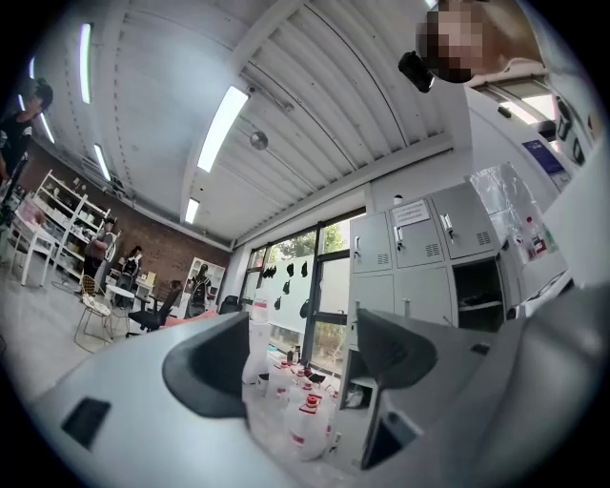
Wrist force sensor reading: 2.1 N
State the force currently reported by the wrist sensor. The wrist force sensor reads 2.1 N.
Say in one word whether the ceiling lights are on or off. On
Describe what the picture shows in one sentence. A fisheye view past two dark gripper fingers shows a workshop-like room with grey lockers, plastic jugs with red caps on the floor, large windows, shelves, chairs and several people.
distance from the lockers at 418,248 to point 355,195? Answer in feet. About 4.4 feet
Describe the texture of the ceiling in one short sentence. The ceiling is ribbed, with long parallel ridges.
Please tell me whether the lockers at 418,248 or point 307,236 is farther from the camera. Point 307,236
